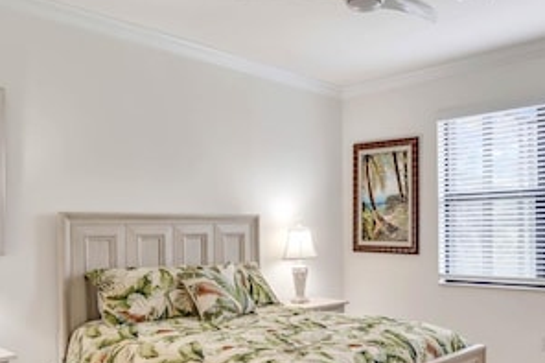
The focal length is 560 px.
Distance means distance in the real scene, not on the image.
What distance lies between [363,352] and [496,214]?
2.36 meters

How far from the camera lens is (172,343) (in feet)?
9.15

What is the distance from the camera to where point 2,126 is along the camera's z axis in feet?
11.3

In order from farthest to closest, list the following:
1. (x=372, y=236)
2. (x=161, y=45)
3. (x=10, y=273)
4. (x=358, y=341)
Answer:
(x=372, y=236), (x=161, y=45), (x=10, y=273), (x=358, y=341)

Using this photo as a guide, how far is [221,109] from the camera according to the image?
4568 mm

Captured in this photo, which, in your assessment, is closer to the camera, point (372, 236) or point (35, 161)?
point (35, 161)

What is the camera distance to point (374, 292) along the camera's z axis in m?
5.08

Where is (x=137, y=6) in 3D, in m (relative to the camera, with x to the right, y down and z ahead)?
(-0.80, -1.05, 3.71)

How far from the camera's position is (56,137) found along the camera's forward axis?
369cm

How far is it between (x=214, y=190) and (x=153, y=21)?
127cm

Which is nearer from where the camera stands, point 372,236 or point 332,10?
point 332,10

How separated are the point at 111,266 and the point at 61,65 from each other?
4.19 feet

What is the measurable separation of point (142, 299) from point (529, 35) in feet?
10.4

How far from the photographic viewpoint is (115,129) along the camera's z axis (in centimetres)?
394

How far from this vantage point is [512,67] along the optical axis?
420 centimetres

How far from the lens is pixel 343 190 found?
5432 mm

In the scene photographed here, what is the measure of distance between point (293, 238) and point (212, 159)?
0.92 m

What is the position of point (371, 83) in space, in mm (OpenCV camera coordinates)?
(937, -892, 5238)

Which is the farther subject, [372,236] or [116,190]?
[372,236]

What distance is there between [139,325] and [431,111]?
2956 mm

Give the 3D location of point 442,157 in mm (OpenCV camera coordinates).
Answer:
(1466, -199, 4672)

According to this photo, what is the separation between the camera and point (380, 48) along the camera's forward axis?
4.29 m

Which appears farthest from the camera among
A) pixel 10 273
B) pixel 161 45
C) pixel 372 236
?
pixel 372 236
